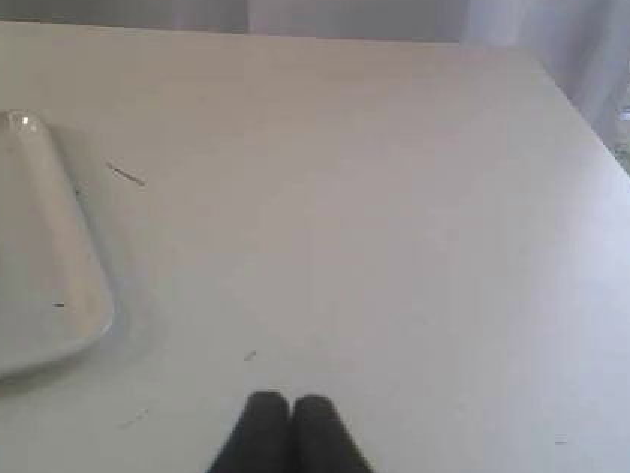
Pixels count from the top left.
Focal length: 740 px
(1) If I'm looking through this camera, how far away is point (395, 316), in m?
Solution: ~0.402 m
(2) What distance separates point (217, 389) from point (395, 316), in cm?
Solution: ~11.0 cm
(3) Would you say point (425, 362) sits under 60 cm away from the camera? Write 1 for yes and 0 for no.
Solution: 1
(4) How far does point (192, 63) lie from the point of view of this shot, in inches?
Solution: ~27.3 in
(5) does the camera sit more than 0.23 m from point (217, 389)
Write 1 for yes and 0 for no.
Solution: 1
